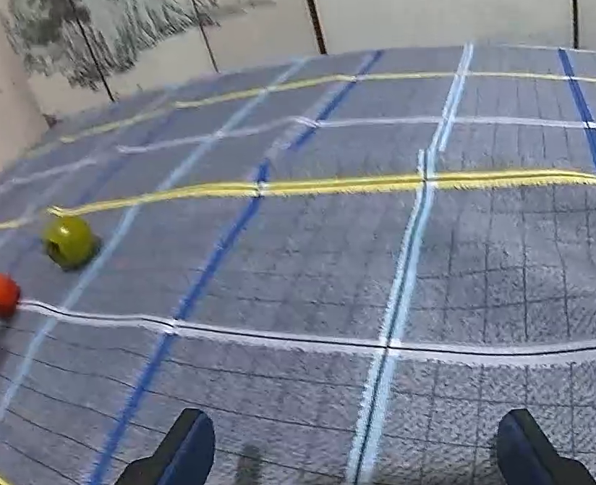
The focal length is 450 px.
the surface at (494, 426) camera distance: 12 cm
camera-to-surface at (237, 401) distance: 16 cm
farther-by the surface at (39, 97) vs the surface at (190, 196): 130 cm
camera range to the surface at (145, 36): 124 cm
camera proximity the surface at (412, 152) vs the surface at (531, 438): The surface at (531, 438)
3D distance between the surface at (145, 36) and the surface at (190, 196): 120 cm
straight-line distance the surface at (412, 152) to the surface at (237, 401): 19 cm
